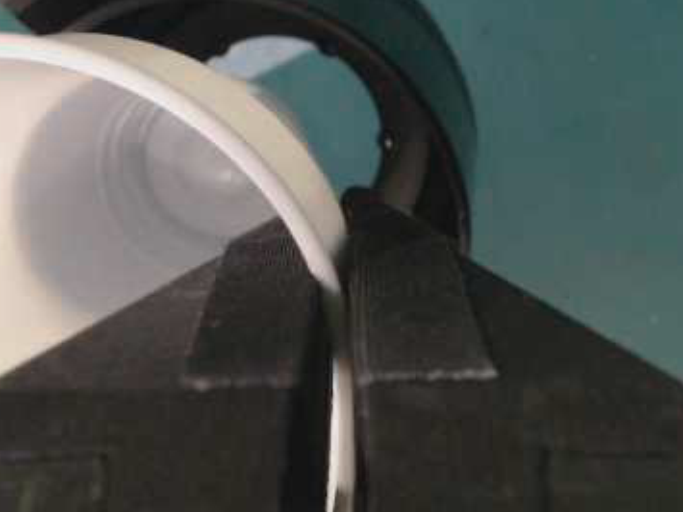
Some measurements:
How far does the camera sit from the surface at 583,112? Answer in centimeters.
Around 31.4 centimeters.
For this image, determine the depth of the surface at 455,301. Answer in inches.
Around 4.3 inches.
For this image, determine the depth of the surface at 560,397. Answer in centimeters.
Around 8.7 centimeters.
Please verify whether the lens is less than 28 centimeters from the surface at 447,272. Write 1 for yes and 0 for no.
1
